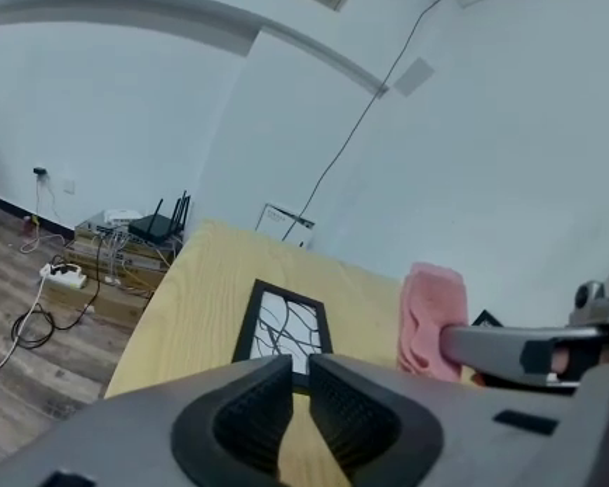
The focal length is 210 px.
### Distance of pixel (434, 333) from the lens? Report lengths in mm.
Pixel (434, 333) sits about 130 mm away.

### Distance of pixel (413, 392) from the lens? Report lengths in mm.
Pixel (413, 392) sits about 60 mm away.

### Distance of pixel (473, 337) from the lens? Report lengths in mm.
Pixel (473, 337) sits about 109 mm away.

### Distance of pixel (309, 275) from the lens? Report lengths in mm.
Pixel (309, 275) sits about 417 mm away.

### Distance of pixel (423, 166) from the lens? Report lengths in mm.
Pixel (423, 166) sits about 699 mm away.

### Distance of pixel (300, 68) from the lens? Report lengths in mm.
Pixel (300, 68) sits about 797 mm away.

